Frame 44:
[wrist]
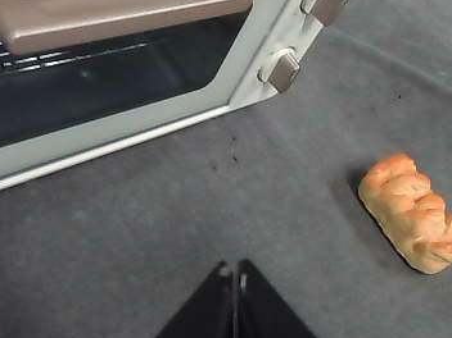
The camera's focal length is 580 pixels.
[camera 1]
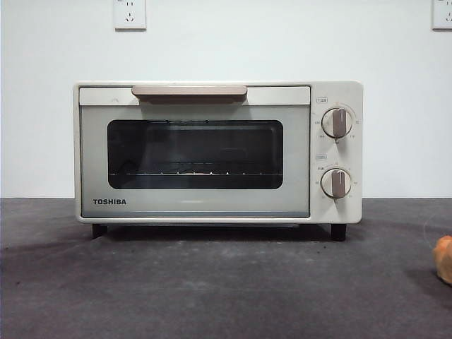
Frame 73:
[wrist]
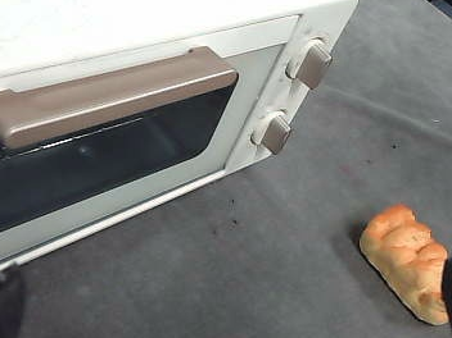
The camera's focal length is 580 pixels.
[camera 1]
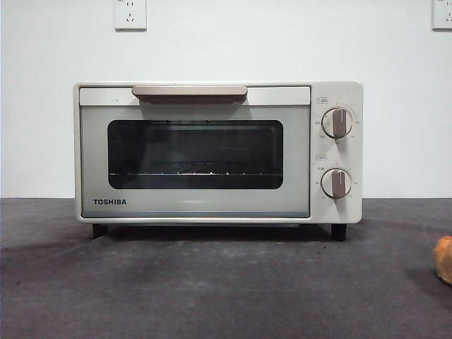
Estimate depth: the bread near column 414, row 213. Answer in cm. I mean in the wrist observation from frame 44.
48.8
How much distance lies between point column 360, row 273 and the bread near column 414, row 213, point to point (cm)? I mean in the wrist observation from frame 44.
6.8
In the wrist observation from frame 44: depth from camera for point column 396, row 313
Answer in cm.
47.1
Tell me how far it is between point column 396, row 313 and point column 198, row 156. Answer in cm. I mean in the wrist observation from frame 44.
20.3
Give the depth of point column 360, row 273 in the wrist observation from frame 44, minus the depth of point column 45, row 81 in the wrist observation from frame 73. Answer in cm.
21.2
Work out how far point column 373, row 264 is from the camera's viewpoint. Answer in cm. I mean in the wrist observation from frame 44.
49.0
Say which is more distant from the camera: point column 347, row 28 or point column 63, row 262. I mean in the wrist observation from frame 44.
point column 347, row 28
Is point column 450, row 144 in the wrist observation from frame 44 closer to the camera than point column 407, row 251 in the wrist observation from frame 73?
Nope.
